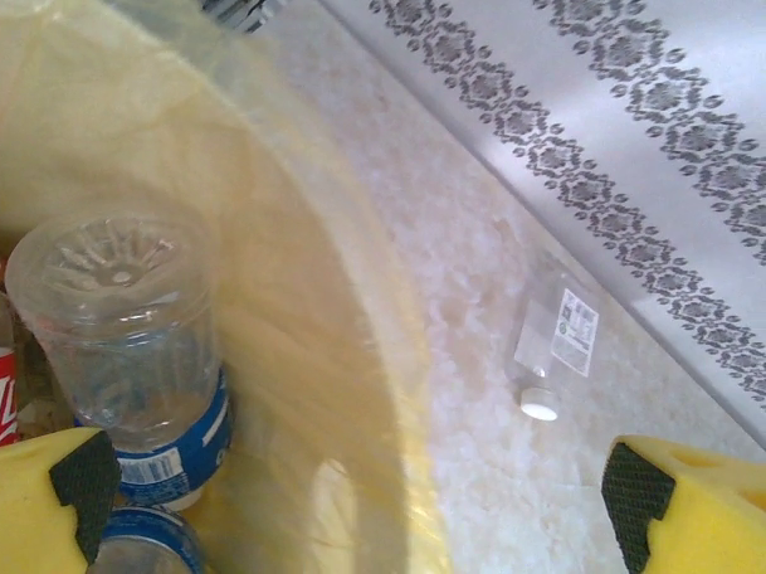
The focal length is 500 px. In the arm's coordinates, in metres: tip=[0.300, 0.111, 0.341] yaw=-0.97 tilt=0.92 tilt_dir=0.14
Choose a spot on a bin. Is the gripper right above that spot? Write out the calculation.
Bin: pixel (301, 297)
Going straight down, the gripper lands at: (199, 451)
Offset right in the picture ≈ 0.011 m
Offset up in the picture ≈ 0.047 m
Picture right, in the arm's axes = (cos(yaw), sin(yaw)) = (cos(-0.97), sin(-0.97)) = (0.565, -0.825)
Picture up, in the arm's axes = (-sin(yaw), cos(yaw)) = (0.825, 0.565)
Move = offset right × picture right + offset up × picture up = 0.011 × (0.565, -0.825) + 0.047 × (0.825, 0.565) = (0.045, 0.017) m
Target = tip + move = (0.300, 0.111) + (0.045, 0.017) = (0.345, 0.128) m
Length of the move = √(0.045² + 0.017²) = 0.048 m
Lined up (within 0.02 m)? 0.048 ≥ 0.02, so no
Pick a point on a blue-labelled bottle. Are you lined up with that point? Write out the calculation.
Blue-labelled bottle: pixel (125, 335)
Going straight down, the gripper lands at: (199, 451)
Offset right in the picture ≈ -0.037 m
Offset up in the picture ≈ 0.035 m
Picture right, in the arm's axes = (cos(yaw), sin(yaw)) = (cos(-0.97), sin(-0.97)) = (0.565, -0.825)
Picture up, in the arm's axes = (-sin(yaw), cos(yaw)) = (0.825, 0.565)
Move = offset right × picture right + offset up × picture up = -0.037 × (0.565, -0.825) + 0.035 × (0.825, 0.565) = (0.008, 0.050) m
Target = tip + move = (0.300, 0.111) + (0.008, 0.050) = (0.308, 0.161) m
Length of the move = √(0.008² + 0.050²) = 0.051 m
Lined up (within 0.02 m)? 0.051 ≥ 0.02, so no
